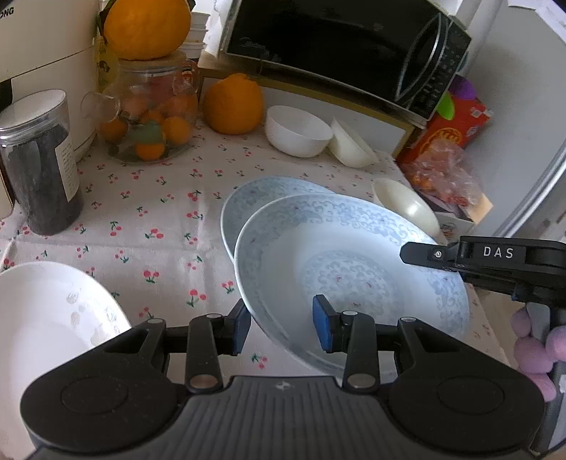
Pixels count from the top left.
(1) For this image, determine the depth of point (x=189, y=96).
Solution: 294 millimetres
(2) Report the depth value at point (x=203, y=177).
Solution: 301 millimetres
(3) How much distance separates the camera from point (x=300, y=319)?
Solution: 152 millimetres
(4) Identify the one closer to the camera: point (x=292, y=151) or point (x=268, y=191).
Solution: point (x=268, y=191)
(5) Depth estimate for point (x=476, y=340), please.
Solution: 267 millimetres
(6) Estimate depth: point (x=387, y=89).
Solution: 436 millimetres
